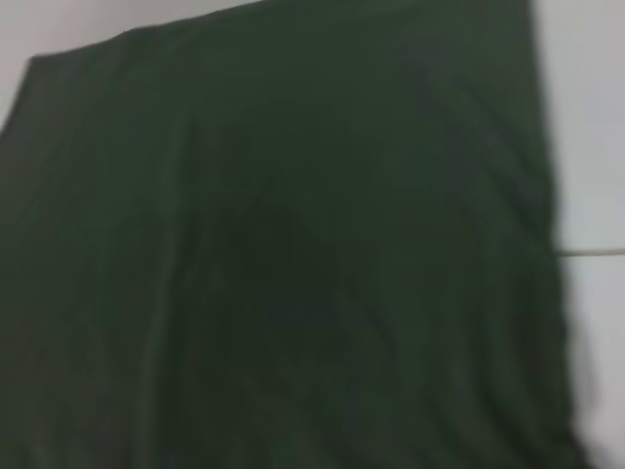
the surface at 464,273 z distance from camera: 0.344 m
the shirt at 294,253 observed depth: 0.396 m
the surface at 293,346 camera range: 0.354 m
depth at the surface at 365,418: 0.314 m
viewer distance to the surface at 550,330: 0.309 m
